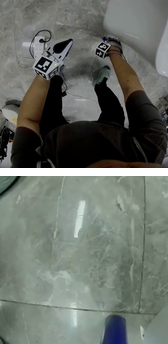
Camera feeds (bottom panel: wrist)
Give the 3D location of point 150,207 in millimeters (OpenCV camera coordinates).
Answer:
(115, -105, 182)

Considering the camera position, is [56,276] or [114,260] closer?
[114,260]

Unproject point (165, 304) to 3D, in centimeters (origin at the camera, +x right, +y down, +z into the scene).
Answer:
(14.0, 7.2, 14.5)

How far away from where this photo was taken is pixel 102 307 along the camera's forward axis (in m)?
0.177

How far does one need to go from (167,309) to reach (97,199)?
0.806 ft

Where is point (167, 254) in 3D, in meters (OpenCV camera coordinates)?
(0.141, -0.017, 0.159)

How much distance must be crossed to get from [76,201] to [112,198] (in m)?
0.070

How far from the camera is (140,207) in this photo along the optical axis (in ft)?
0.616

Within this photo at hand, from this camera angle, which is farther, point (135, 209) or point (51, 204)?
point (51, 204)

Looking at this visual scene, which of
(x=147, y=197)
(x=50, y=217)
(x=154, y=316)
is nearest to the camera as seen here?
(x=154, y=316)

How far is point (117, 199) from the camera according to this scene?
0.203 meters

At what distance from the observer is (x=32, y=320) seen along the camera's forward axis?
0.217 m

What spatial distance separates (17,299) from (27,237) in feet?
0.446

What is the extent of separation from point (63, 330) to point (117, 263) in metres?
0.165

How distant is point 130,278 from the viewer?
0.171 meters

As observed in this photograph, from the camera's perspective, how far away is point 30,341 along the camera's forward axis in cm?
21.3

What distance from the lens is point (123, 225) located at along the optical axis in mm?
191

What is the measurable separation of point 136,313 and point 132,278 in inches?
2.52

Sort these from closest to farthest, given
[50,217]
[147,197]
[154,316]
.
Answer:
[154,316]
[147,197]
[50,217]

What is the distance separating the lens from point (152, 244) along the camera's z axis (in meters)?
0.170

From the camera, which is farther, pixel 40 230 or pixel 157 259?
pixel 40 230

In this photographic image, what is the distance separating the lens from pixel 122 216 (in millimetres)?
195

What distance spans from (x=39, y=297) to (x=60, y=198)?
0.208 m
